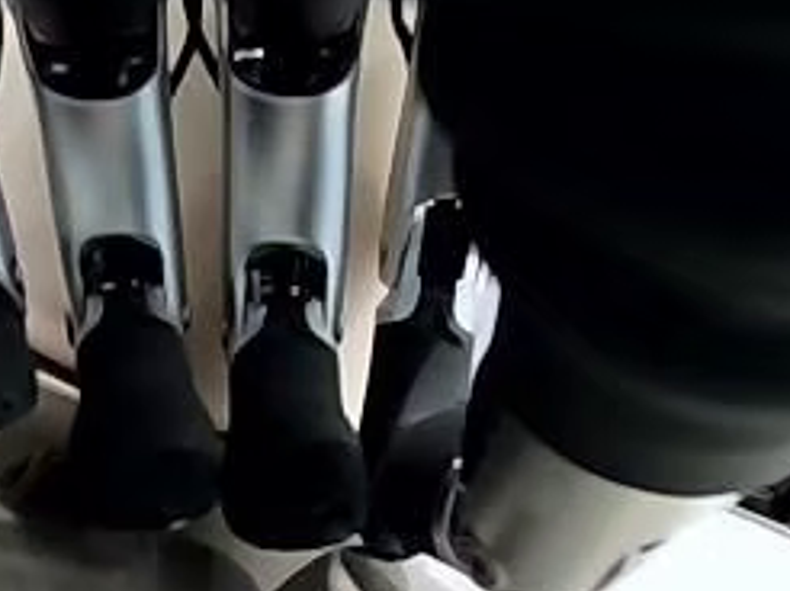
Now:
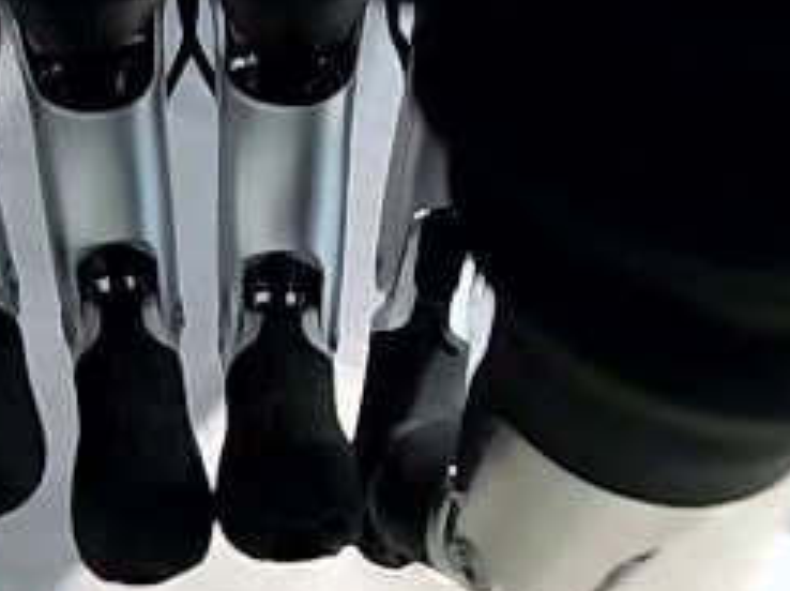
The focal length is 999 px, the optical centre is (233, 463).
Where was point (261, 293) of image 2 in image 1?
moved
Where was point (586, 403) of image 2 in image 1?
on the gripper
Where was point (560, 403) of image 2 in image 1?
on the gripper
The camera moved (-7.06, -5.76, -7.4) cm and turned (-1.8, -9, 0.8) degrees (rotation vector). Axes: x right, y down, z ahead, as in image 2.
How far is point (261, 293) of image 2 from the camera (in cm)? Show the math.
Same point in image 1: it moved, so can't triangulate
Depth ≈ 12.7 cm
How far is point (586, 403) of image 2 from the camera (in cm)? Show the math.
Same point in image 1: it moves with the camera, so can't triangulate
Depth ≈ 7.2 cm
